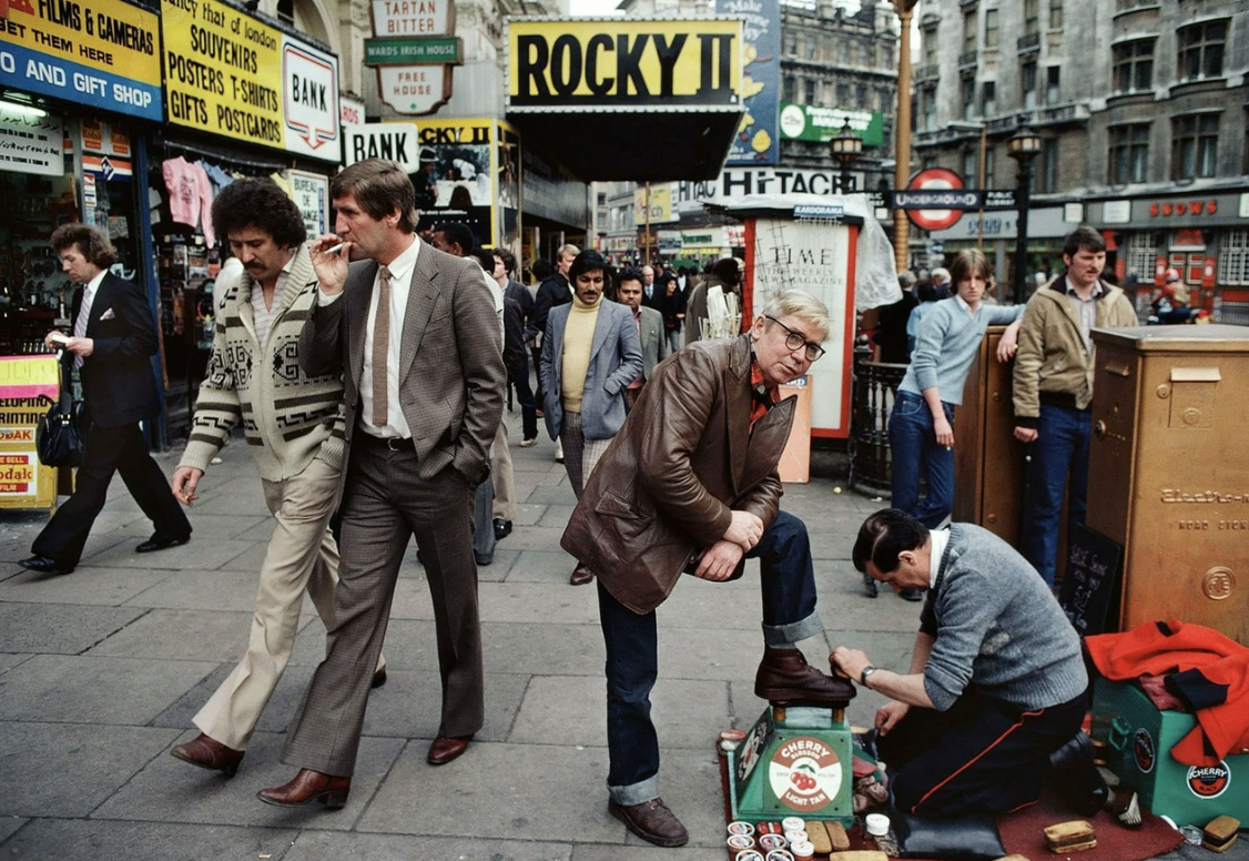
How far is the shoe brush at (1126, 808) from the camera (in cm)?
331.2
